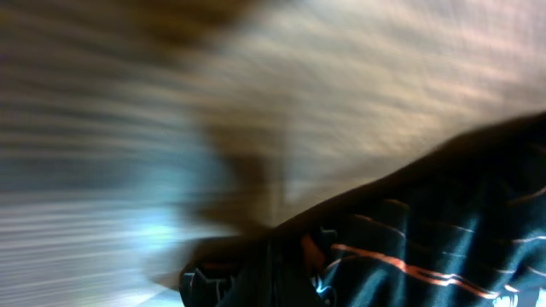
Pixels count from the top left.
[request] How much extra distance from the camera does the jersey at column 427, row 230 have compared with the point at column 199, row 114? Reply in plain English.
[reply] It's 0.042 m farther away.
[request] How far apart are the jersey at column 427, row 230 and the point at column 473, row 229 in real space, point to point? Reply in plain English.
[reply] Approximately 0.014 m.
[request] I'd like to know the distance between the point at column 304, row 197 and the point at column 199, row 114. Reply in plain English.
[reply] Somewhere around 0.044 m.
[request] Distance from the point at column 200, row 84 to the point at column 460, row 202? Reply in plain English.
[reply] Looks like 0.094 m.
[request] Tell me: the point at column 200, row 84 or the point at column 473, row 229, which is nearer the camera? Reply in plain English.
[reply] Should be the point at column 200, row 84.
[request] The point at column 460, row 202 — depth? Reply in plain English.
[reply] Close to 0.093 m.
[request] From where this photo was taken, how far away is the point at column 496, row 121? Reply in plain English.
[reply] Somewhere near 0.080 m.
